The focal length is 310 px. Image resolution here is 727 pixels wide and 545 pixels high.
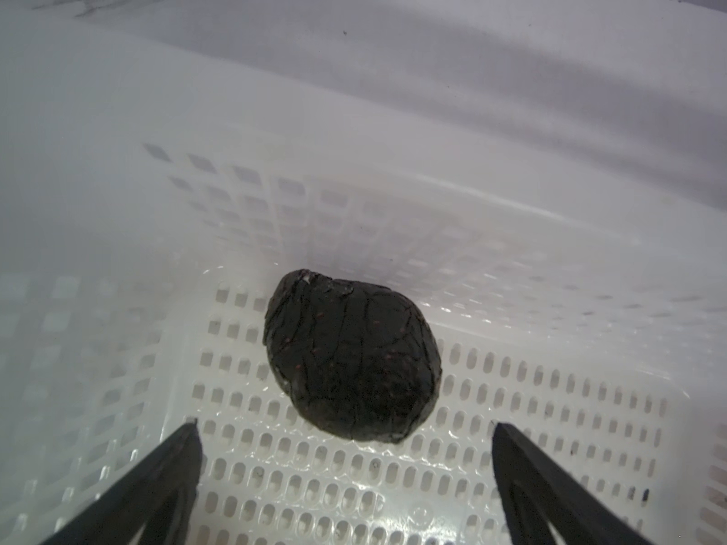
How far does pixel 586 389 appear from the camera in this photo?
0.574 ft

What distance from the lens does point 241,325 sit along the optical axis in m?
0.152

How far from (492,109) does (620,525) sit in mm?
173

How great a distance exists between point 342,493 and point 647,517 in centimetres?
17.1

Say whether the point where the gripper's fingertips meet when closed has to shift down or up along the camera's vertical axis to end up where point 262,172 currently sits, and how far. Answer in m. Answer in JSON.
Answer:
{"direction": "up", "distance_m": 0.070}

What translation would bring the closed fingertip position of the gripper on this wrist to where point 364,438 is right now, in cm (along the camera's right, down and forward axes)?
(0.5, 0.7, 1.9)

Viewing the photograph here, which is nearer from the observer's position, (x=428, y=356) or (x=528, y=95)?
(x=428, y=356)

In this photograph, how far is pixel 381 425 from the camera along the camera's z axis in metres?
0.108

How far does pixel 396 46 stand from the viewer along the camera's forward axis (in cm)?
16.6

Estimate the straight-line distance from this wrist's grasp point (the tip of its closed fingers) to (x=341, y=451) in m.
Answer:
0.075

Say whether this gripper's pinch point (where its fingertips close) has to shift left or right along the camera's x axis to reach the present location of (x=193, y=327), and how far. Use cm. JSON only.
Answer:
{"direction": "left", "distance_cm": 8.0}

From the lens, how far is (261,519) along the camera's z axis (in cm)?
15.6

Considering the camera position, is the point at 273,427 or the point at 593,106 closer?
the point at 273,427

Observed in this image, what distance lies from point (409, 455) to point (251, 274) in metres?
0.120

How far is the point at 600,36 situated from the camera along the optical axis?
18.1 cm

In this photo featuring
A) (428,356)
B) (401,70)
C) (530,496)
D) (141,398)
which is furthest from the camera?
(401,70)

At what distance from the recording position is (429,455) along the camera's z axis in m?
0.164

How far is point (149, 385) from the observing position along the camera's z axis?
0.483ft

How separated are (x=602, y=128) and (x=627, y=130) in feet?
0.051

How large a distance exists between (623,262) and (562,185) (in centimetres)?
2.7

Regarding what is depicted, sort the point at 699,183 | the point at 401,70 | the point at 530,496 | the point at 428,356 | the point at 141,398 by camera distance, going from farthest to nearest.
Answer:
the point at 699,183 → the point at 401,70 → the point at 141,398 → the point at 428,356 → the point at 530,496

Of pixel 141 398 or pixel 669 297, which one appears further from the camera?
pixel 141 398

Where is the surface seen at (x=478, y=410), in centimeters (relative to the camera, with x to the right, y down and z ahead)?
(6.1, 6.9, 16.7)

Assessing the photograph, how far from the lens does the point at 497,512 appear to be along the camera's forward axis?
0.169m

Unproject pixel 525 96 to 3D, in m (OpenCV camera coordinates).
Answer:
(0.091, -0.093, 0.176)

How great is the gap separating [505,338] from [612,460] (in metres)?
0.090

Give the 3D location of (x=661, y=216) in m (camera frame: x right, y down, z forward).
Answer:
(0.061, -0.011, 0.066)
